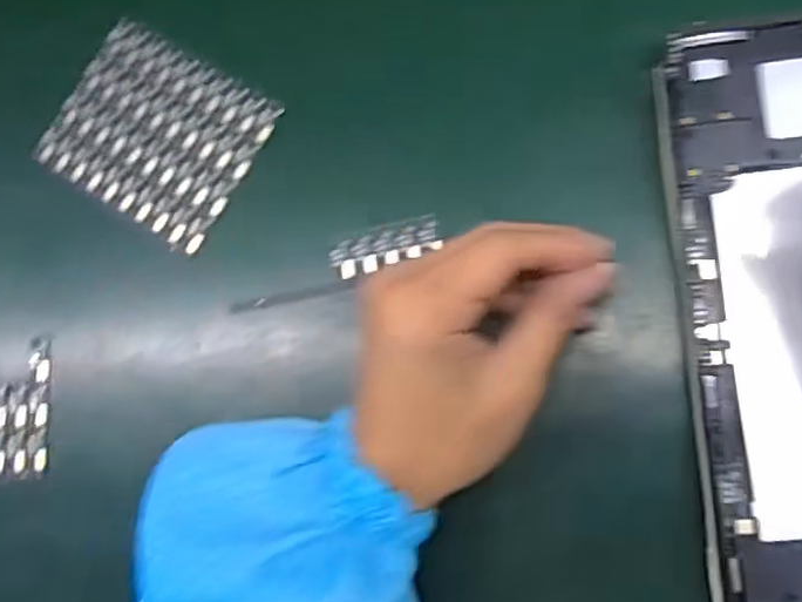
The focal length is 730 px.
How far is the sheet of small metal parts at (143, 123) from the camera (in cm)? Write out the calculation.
Edges: (76, 82), (239, 184)
True size ≈ 9.0 cm
Size in pixels = √((239 - 76)² + (184 - 82)²) = 192 px
Distance = focal length × true size / size in pixels = 730 × 9.0 / 192 = 34.2 cm
